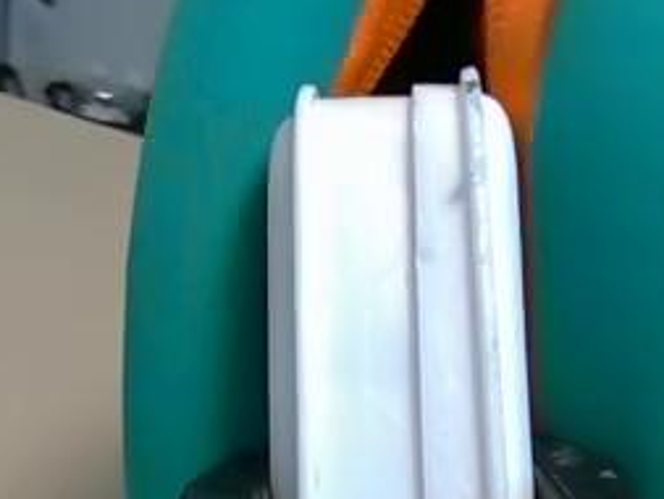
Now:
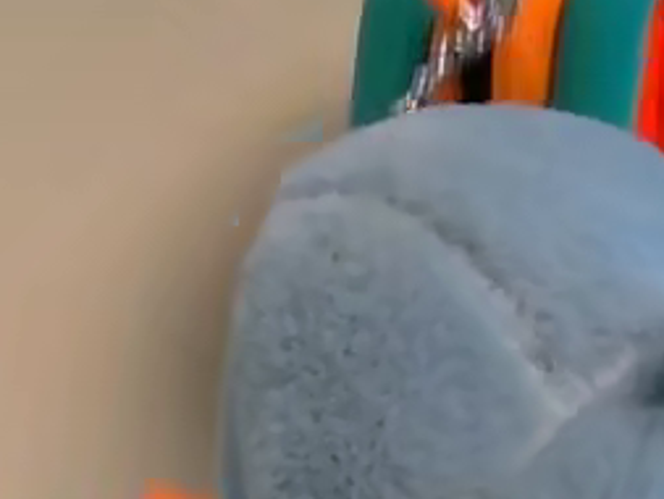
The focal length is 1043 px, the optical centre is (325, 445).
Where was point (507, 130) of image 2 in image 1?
moved
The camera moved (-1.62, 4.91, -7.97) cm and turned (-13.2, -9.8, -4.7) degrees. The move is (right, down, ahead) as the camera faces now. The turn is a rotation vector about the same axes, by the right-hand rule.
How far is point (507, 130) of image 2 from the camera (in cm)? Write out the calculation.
Match in image 1: it moved, so can't triangulate
Depth by eye ≈ 9.8 cm
